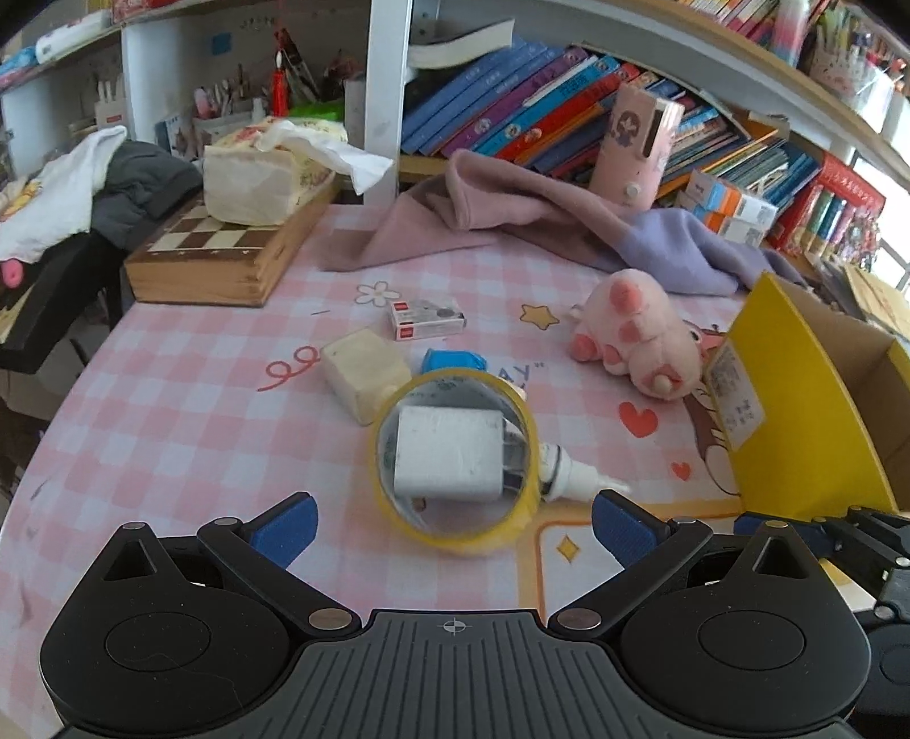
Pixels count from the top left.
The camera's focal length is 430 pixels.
Suppose the cream block at column 363, row 376 and the yellow tape roll swapped spots. In the image, which side of the cream block at column 363, row 376 would the yellow tape roll then be on: left or right?
Left
Knock the cream block at column 363, row 376 into the yellow tape roll: which way does the yellow tape roll go on camera, left or right?
Right
